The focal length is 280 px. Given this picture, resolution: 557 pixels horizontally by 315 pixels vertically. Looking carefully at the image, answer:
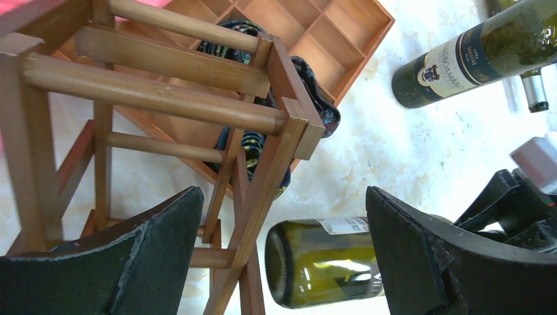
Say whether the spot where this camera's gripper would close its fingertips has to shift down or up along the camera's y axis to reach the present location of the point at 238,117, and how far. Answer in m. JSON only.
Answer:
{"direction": "up", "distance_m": 0.037}

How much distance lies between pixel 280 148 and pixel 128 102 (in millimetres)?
66

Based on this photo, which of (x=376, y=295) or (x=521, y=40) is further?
(x=521, y=40)

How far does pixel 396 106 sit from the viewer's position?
0.463 metres

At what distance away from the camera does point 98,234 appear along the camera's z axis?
83 millimetres

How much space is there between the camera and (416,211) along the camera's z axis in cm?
10.7

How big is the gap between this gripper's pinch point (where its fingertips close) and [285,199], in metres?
0.228

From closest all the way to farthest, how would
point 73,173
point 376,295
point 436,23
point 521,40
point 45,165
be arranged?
point 45,165 < point 73,173 < point 376,295 < point 521,40 < point 436,23

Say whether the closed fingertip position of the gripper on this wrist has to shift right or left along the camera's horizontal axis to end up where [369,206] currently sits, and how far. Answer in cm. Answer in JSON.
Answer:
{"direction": "right", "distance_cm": 4.4}

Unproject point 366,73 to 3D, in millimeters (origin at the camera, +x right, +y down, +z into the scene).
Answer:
(133, -133, 449)

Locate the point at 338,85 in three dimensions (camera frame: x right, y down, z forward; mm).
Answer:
(78, -101, 400)

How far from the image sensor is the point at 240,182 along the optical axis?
0.227 metres

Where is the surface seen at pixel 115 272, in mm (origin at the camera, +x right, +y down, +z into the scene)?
(-43, 29, 72)

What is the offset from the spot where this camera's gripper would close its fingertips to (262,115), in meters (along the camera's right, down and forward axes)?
(-0.009, -0.038, -0.025)

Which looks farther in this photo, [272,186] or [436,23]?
[436,23]

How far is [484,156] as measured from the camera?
52.8cm

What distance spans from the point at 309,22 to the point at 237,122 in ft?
1.074

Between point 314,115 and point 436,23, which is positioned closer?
point 314,115

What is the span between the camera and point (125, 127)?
31.7 centimetres

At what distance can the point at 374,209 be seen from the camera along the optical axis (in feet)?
0.444

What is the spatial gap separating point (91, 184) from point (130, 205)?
4.4 cm

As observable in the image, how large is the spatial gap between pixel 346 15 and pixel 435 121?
0.236 meters

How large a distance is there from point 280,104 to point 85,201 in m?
0.267

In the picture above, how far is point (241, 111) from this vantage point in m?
0.123

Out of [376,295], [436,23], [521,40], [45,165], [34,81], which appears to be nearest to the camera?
[34,81]

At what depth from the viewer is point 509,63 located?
31.4 cm

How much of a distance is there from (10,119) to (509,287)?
159mm
